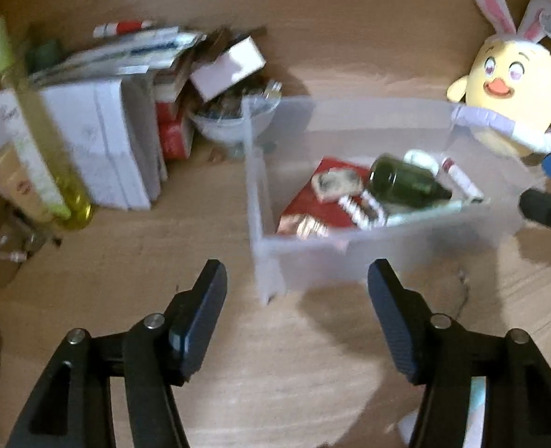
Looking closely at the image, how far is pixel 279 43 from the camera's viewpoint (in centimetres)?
29.9

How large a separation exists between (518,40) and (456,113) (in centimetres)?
15.7

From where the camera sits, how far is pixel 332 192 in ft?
0.75

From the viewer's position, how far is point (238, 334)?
0.19 m

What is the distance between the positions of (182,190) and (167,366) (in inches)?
9.27

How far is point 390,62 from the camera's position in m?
0.33

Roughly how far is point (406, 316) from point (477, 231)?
0.16 m

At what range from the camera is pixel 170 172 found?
0.30 meters

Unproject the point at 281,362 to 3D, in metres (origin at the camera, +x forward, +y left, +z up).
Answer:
(0.179, -0.002, -0.095)

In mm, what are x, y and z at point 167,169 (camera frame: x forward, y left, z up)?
(301, 122, 59)

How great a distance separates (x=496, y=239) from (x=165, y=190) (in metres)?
0.34

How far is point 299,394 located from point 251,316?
0.215ft

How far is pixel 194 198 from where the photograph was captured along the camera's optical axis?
0.897 feet

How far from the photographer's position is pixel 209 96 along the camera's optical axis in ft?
0.87

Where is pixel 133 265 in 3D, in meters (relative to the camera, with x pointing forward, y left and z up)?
(0.225, 0.123, -0.038)

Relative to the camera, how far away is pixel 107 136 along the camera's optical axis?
0.642ft

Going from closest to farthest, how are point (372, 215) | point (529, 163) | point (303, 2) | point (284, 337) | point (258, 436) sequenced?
point (258, 436) < point (284, 337) < point (372, 215) < point (303, 2) < point (529, 163)

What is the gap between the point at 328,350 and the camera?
0.601ft

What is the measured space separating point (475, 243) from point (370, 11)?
29.7 cm

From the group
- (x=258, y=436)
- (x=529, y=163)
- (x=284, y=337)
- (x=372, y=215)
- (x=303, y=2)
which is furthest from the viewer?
(x=529, y=163)

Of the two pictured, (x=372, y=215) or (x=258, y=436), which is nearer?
(x=258, y=436)

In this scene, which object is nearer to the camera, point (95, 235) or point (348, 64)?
point (95, 235)

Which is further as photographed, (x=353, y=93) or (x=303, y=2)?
(x=353, y=93)
